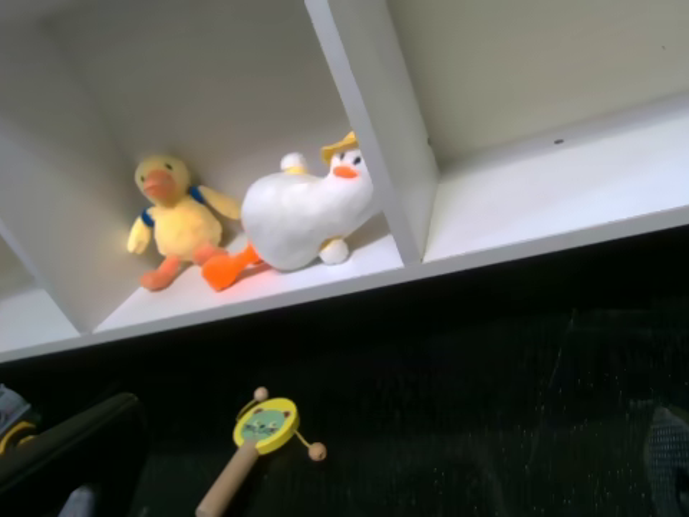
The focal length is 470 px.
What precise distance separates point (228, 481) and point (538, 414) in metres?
0.21

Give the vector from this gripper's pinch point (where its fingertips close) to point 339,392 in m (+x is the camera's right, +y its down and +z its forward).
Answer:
(-0.009, 0.075, 0.273)

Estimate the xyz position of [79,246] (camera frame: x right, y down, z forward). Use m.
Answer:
(-0.244, -0.011, 0.446)

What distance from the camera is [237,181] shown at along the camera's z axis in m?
0.51

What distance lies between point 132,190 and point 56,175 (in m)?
0.08

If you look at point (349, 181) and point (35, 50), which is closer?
point (349, 181)

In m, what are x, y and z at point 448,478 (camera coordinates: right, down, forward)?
(0.061, 0.129, 0.270)

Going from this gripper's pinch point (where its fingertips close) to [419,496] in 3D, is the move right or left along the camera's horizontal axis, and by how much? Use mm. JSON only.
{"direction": "right", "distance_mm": 38}

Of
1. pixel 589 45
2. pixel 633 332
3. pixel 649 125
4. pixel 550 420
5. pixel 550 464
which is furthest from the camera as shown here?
pixel 589 45

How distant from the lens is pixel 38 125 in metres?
0.44

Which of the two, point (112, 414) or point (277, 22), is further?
point (277, 22)

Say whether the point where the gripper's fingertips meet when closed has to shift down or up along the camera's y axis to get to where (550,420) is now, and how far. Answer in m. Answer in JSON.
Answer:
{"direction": "down", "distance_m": 0.066}

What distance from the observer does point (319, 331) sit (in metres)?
0.46

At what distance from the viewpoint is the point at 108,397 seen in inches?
20.20

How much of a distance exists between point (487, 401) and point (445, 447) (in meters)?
0.04

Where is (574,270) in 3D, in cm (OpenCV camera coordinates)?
(19.5, 1.0, 38.7)

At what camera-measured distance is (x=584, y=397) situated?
28.0cm

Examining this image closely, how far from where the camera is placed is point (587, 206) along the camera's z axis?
0.972 feet

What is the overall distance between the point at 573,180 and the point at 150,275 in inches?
15.23

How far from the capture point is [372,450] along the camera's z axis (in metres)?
0.31

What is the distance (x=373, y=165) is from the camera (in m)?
0.29

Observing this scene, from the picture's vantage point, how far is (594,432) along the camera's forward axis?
25.7cm

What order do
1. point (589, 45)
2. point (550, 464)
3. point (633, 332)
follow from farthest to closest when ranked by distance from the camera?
point (589, 45) > point (633, 332) > point (550, 464)

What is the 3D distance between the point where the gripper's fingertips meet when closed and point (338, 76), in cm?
21.1

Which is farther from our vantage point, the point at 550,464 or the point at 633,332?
the point at 633,332

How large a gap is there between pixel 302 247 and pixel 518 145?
0.24 metres

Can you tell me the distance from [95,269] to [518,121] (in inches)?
16.97
